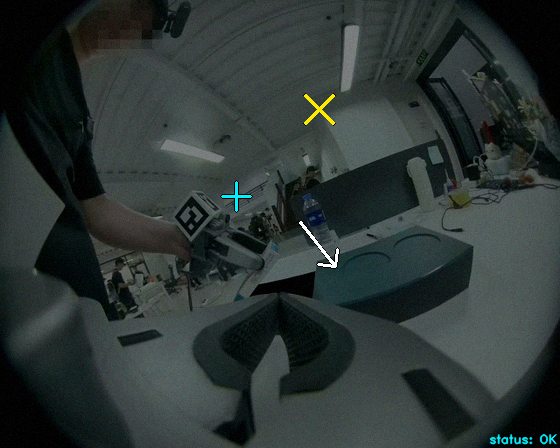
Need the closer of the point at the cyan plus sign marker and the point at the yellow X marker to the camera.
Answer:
point at the yellow X marker
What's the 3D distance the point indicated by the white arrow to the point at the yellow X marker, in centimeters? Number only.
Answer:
297
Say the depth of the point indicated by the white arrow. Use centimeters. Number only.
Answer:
23
